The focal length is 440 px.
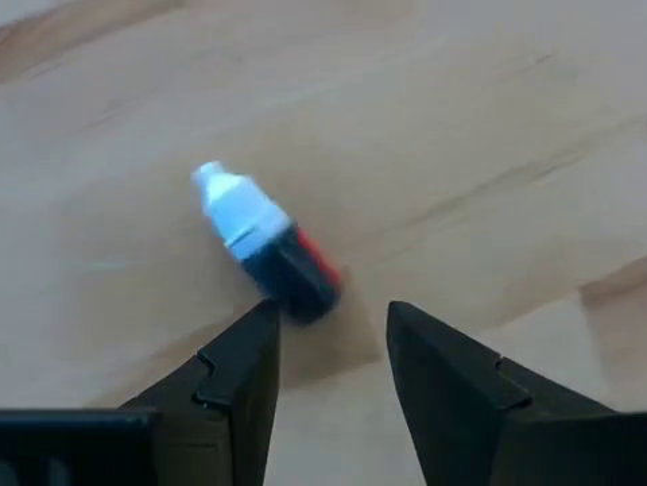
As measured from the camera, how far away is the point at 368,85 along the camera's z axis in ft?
0.430

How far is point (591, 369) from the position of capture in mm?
164

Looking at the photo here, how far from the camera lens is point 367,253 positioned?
13.8 centimetres

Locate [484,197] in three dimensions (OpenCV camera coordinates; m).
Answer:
(0.052, -0.015, 0.145)

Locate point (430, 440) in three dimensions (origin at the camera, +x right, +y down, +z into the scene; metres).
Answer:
(0.020, 0.037, 0.082)

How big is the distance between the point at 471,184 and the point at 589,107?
0.162 ft

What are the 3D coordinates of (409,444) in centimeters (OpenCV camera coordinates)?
(2.9, 6.9, 15.1)

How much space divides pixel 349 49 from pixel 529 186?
0.243ft

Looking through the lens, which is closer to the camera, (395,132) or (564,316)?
(395,132)

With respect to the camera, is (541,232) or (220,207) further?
(541,232)

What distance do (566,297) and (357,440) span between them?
88 millimetres

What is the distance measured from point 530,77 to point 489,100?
0.052 feet

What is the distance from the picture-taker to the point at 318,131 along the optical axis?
129 millimetres

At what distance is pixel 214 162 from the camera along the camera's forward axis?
123 mm

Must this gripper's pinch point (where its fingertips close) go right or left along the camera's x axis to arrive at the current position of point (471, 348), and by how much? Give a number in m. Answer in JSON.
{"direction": "right", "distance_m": 0.022}

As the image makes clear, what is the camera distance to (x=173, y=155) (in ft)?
0.395

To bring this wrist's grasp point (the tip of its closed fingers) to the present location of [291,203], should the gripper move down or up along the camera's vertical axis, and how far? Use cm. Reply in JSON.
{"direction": "up", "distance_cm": 3.2}

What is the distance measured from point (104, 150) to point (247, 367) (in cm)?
8.1

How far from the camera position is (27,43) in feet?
0.356

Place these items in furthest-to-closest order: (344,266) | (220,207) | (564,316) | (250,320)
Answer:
(564,316)
(344,266)
(220,207)
(250,320)

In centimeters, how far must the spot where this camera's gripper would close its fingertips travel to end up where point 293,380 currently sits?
3.9

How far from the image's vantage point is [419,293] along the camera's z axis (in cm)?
14.4

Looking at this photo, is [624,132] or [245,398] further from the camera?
[624,132]

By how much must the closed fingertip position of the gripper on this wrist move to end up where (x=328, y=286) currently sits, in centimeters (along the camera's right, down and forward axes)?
(-0.3, -0.8, 1.3)

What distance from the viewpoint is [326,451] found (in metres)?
0.144

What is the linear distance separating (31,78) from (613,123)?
180 mm

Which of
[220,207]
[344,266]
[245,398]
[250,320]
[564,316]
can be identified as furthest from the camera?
[564,316]
